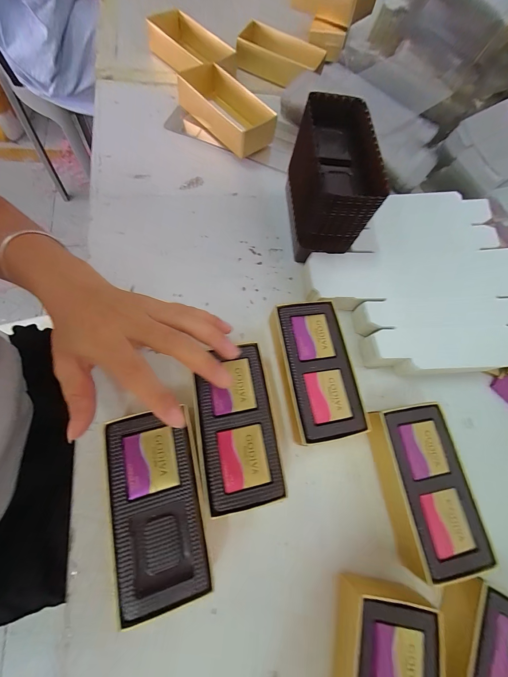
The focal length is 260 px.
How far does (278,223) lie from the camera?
296 mm

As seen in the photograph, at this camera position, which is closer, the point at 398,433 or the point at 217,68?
the point at 398,433

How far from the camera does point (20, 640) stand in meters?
0.674

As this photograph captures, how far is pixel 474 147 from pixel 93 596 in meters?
0.557

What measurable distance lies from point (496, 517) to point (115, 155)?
0.526m

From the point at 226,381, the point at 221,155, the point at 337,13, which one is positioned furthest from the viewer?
the point at 337,13

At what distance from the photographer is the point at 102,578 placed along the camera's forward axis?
0.581 feet

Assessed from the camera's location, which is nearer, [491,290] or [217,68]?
[491,290]

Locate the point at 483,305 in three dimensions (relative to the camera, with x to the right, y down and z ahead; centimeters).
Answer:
(22.7, -3.3, 25.7)

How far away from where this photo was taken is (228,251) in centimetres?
27.6

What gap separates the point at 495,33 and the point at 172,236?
47.5 centimetres

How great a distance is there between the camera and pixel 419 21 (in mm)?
355

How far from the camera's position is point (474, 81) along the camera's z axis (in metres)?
0.350

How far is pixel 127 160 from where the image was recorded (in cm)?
30.0

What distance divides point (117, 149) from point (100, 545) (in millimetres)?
387

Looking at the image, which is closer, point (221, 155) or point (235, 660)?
point (235, 660)

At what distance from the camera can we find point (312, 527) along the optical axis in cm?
20.3

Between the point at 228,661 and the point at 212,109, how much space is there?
1.603 ft

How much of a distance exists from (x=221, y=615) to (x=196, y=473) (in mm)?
99

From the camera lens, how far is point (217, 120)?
29.9 cm

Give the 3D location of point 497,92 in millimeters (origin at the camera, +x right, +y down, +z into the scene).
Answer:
(343, -346, 366)

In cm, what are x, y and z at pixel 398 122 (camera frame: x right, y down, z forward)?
(17.5, -26.0, 31.5)

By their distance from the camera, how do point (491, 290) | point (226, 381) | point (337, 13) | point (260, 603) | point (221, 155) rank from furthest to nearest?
point (337, 13)
point (221, 155)
point (491, 290)
point (260, 603)
point (226, 381)
